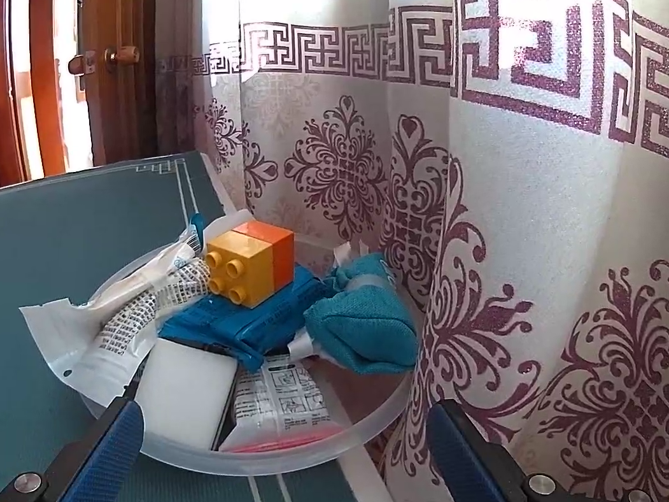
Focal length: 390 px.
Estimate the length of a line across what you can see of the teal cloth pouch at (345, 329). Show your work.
True size: about 5.9 cm
Edge pixels: (311, 345), (404, 303)
Apparent size = sqrt((404 - 311)^2 + (345 - 303)^2) = 102 px
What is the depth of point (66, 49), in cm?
221.3
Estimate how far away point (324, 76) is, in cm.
33.6
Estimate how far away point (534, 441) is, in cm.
16.2
